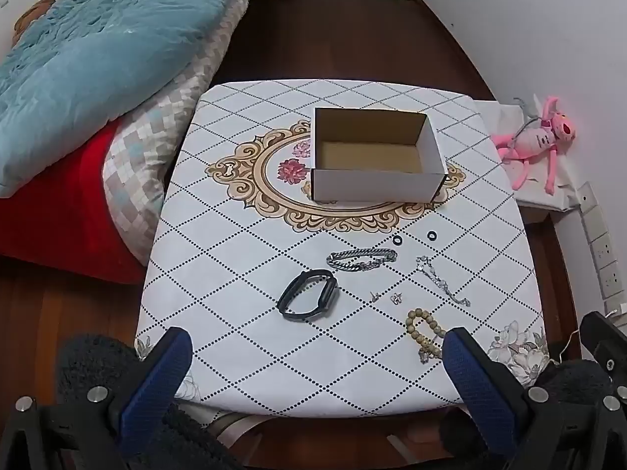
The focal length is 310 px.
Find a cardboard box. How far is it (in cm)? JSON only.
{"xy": [366, 154], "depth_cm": 46.3}
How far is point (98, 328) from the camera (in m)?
0.774
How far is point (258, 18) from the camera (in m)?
1.535
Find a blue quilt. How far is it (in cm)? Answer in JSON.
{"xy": [101, 51], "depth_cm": 37.9}
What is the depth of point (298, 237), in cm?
40.5
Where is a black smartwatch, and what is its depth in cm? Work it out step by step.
Position in the image: (327, 292)
Edges: (276, 304), (337, 284)
Apparent span = √((337 − 276)² + (304 − 284)²) = 64 px
Actual span ≈ 7.6 cm
Distance = focal length × actual span ÷ apparent span = 310 × 7.6 ÷ 64 = 36.8 cm
